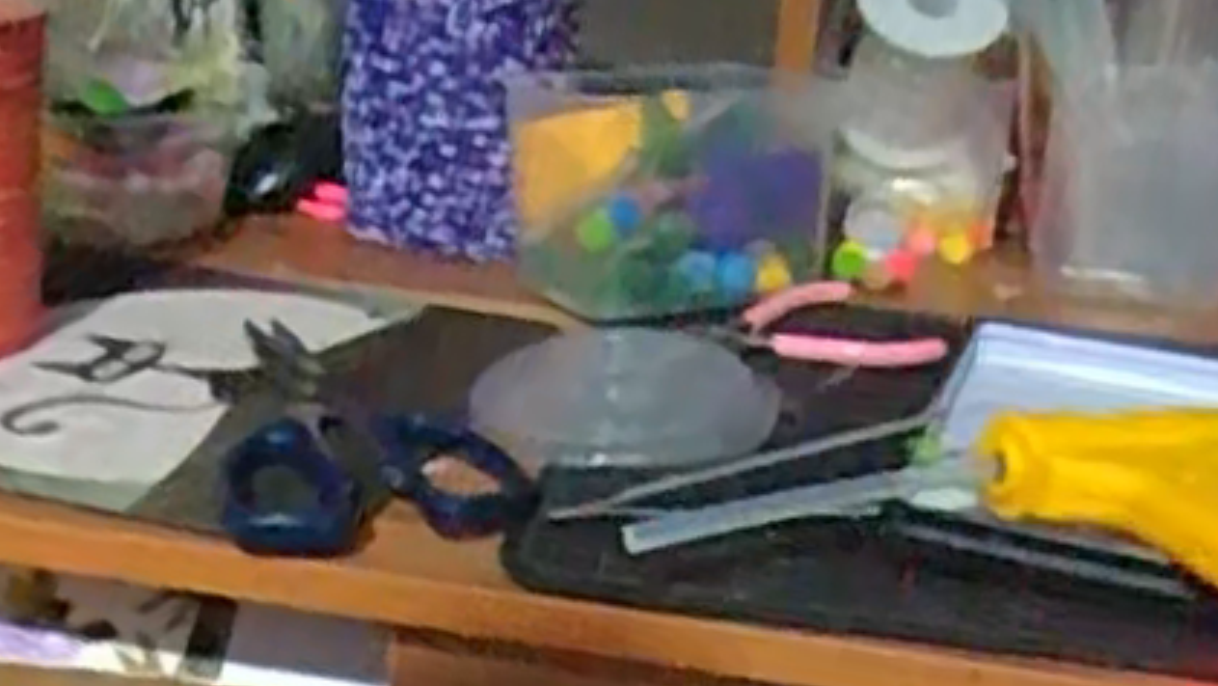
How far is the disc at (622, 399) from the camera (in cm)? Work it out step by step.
Opposite edges: (468, 405), (781, 395)
True size ≈ 10.9 cm
Apparent size = √((781 − 468)² + (405 − 395)²) = 313 px
Focal length ≈ 1680 px
Distance from the camera = focal length × true size ÷ apparent size = 1680 × 10.9 ÷ 313 = 58.5 cm
